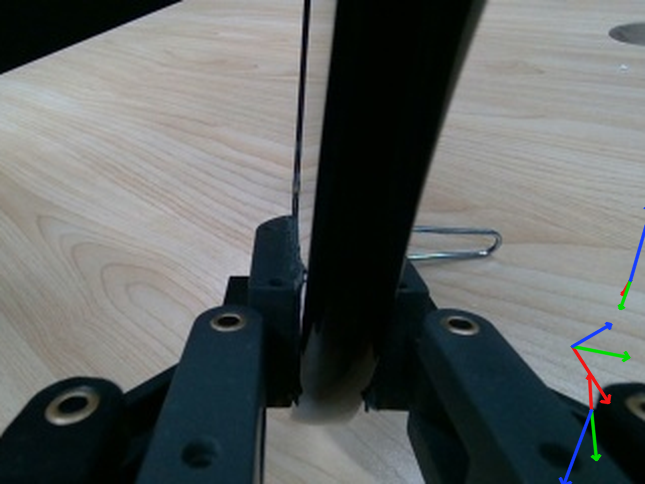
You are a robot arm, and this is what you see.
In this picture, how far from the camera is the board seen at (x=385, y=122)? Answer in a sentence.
The distance between the lens and the board seen at (x=385, y=122) is 5.3 cm.
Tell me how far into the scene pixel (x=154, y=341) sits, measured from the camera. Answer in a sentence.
Along the camera's viewing axis, pixel (x=154, y=341) is 16.9 cm out.
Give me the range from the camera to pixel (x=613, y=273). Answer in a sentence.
The distance from the camera to pixel (x=613, y=273) is 17.7 cm.
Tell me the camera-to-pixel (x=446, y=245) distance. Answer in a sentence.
Pixel (x=446, y=245) appears at a camera distance of 19.6 cm.
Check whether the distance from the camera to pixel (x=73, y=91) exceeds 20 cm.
Yes.
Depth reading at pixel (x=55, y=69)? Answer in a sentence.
The camera sees pixel (x=55, y=69) at a depth of 44.3 cm.
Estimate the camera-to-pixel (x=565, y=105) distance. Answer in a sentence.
The estimated depth of pixel (x=565, y=105) from the camera is 27.5 cm.
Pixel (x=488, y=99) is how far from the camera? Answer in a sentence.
Along the camera's viewing axis, pixel (x=488, y=99) is 29.0 cm out.
